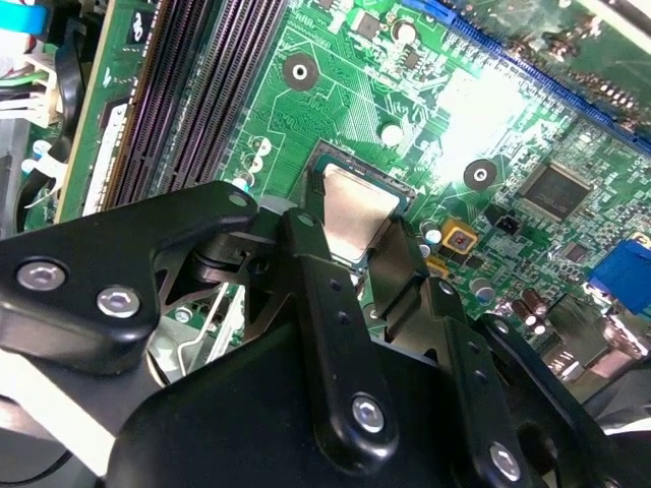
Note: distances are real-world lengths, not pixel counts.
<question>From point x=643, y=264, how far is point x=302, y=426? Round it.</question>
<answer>around 15 cm</answer>
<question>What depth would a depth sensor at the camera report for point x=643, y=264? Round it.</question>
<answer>around 15 cm</answer>
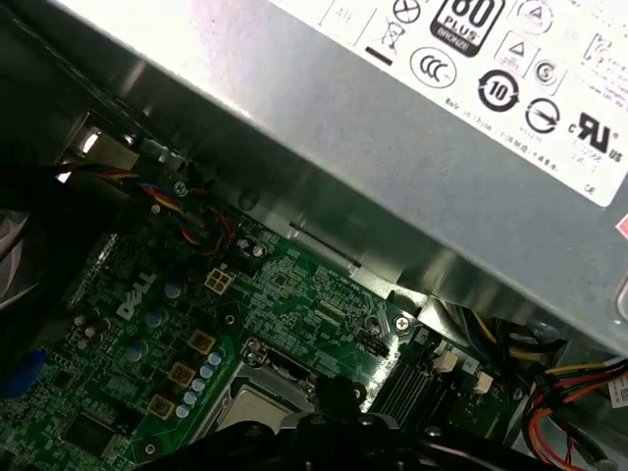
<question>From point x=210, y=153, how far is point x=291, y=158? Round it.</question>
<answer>around 7 cm</answer>
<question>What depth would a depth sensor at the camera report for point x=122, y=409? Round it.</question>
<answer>around 19 cm</answer>
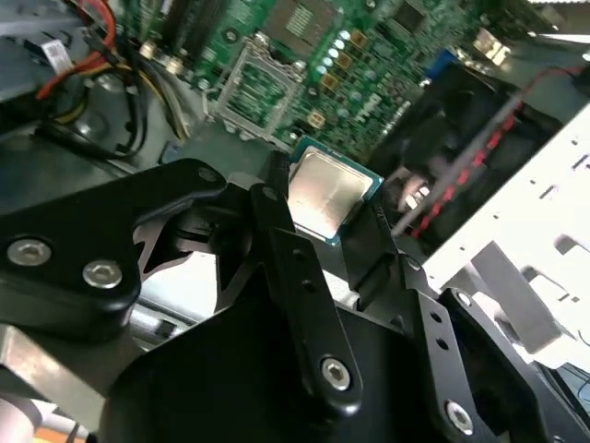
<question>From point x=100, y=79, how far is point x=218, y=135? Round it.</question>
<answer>around 12 cm</answer>
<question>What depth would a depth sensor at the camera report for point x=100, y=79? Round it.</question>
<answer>around 30 cm</answer>
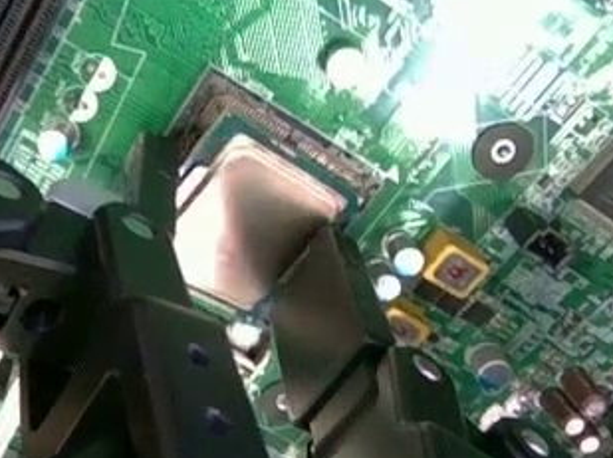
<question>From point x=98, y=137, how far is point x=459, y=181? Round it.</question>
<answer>around 7 cm</answer>
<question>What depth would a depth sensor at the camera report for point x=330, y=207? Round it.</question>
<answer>around 16 cm</answer>
